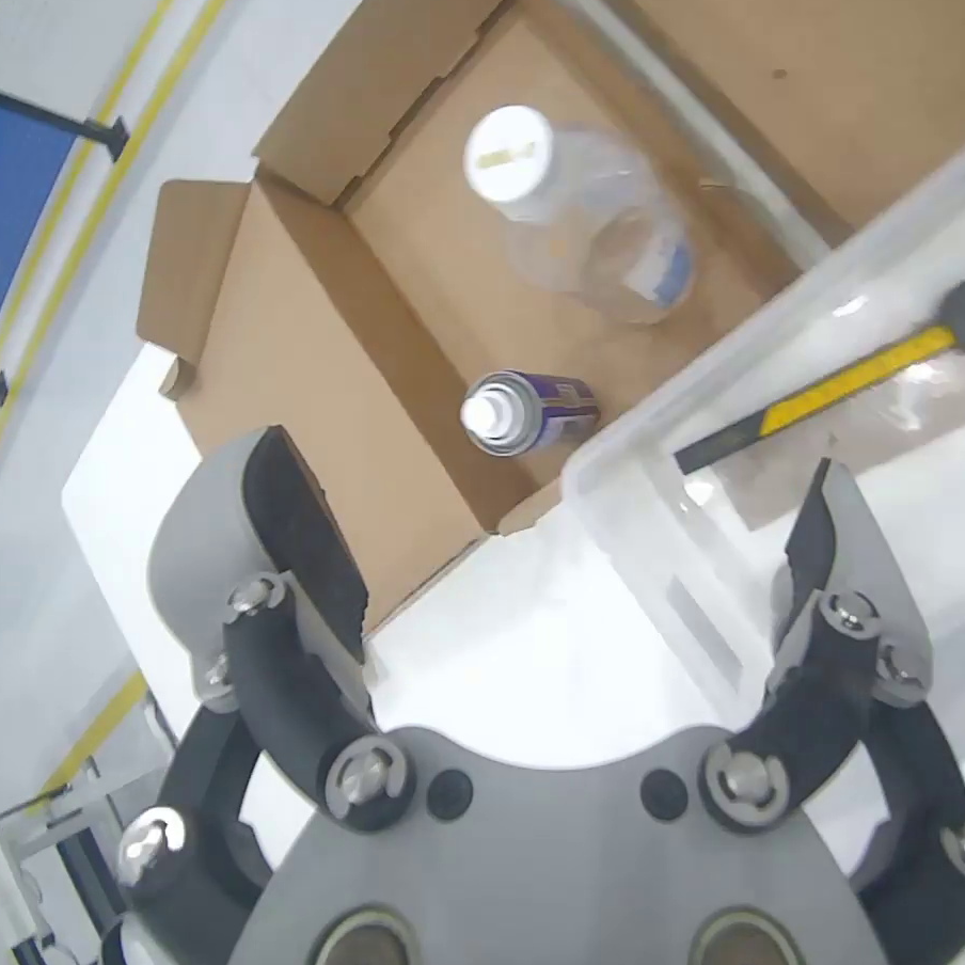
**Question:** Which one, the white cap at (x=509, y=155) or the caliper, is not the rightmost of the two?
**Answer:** the white cap

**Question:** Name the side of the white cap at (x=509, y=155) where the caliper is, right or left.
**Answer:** right

